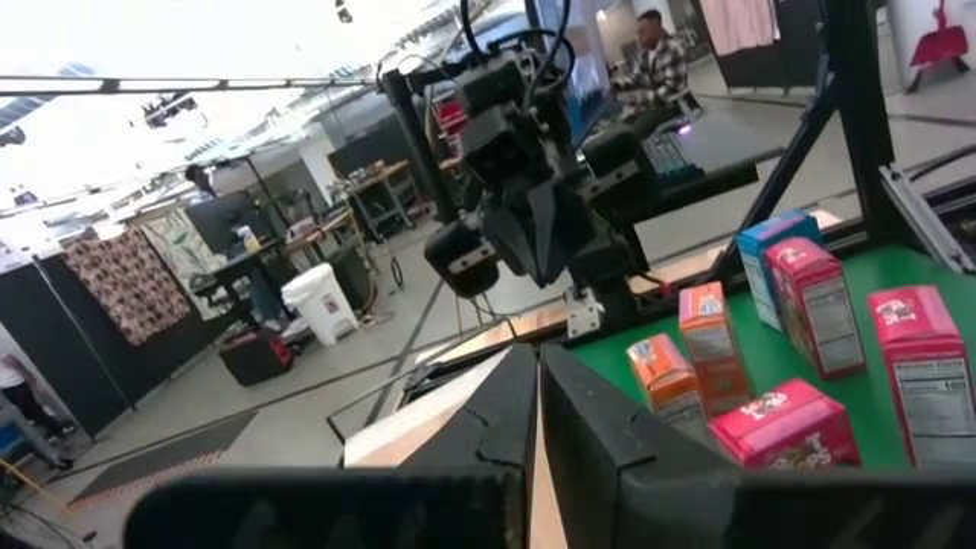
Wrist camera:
Operator: TCP to the red box near (787, 432), side/vertical/depth components?
Robot: right by 169 mm, then down by 134 mm, then forward by 153 mm
Operator: Please estimate how far the pink-red cereal box near (920, 340) lies ahead of the gripper tips along its pointing axis.
Robot: 191 mm
Operator: What distance along the pointing axis separates the jaws from the orange box near (709, 343)?
Robot: 309 mm
Operator: Exercise: find the lateral displacement from the fingertips to the pink-red cereal box near (920, 340).
Robot: right by 269 mm
Operator: The orange box near (709, 343): left or right of the hand?
Robot: right
